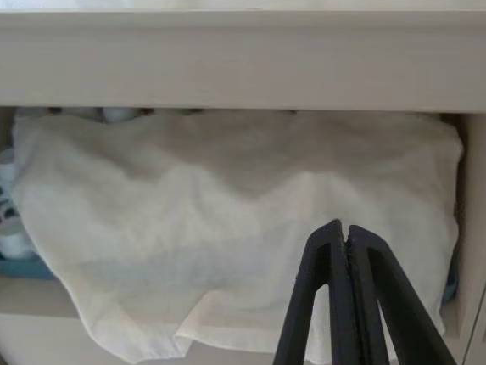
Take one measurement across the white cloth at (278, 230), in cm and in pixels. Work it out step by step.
Actual size ≈ 66.4 cm
Edges: (33, 242), (455, 222)
Size in pixels = √((455 - 33)² + (242 - 222)²) = 422 px
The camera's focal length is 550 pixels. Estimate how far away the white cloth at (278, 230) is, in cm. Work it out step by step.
Distance from the camera = focal length · actual size / size in pixels = 550 · 66.4 / 422 = 86.5 cm
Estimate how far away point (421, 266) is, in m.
0.836
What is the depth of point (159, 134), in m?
0.887
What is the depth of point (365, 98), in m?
0.569
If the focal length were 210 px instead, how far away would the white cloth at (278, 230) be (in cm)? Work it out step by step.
Distance from the camera = focal length · actual size / size in pixels = 210 · 66.4 / 422 = 33.0 cm
